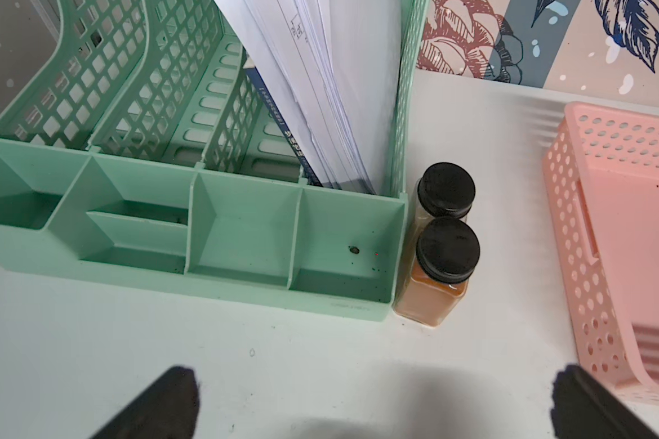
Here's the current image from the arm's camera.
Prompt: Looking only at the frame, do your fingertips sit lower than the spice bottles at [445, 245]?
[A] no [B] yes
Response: B

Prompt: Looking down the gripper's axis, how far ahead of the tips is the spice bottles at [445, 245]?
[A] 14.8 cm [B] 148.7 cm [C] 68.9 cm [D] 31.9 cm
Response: A

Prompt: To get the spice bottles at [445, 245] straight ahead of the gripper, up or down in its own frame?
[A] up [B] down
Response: B

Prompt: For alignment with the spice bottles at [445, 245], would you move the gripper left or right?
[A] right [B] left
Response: A

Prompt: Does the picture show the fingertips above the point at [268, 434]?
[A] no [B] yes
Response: B

